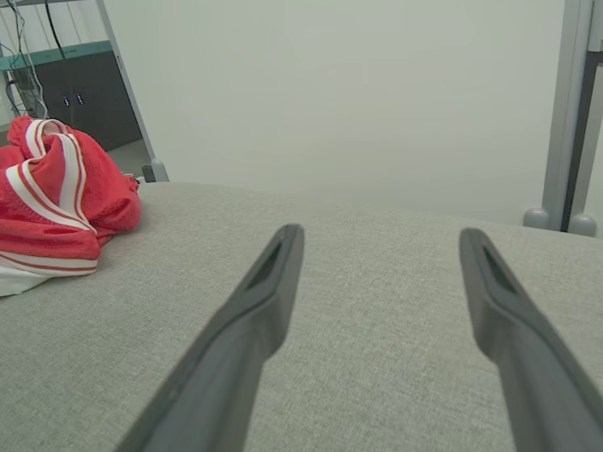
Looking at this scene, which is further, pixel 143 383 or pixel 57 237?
pixel 57 237

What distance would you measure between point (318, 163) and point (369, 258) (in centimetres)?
51.9

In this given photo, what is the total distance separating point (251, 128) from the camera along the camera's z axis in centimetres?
89.2

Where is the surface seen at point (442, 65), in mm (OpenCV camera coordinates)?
(215, -250, 579)

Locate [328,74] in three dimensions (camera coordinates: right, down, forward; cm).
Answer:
(4.9, -27.2, 71.3)

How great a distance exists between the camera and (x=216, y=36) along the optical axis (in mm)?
831

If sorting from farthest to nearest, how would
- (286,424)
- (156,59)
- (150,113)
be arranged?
(150,113) > (156,59) > (286,424)

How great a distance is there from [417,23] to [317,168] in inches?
13.77

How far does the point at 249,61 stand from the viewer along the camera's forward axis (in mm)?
810

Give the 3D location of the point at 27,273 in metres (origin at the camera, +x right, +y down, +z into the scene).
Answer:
(-0.227, 0.040, 0.383)

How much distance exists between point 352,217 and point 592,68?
1.296 feet

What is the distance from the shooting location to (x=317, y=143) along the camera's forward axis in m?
0.80

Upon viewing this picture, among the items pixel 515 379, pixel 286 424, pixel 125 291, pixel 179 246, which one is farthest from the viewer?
pixel 179 246

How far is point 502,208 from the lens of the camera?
0.62 metres

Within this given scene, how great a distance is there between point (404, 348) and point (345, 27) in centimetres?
58.0

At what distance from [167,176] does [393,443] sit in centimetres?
109.4

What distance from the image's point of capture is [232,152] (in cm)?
96.8

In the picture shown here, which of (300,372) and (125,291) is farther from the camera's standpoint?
(125,291)

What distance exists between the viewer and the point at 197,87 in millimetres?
933

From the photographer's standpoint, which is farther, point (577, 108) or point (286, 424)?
point (577, 108)

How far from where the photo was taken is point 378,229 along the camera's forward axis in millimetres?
383

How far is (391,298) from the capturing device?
0.914 feet
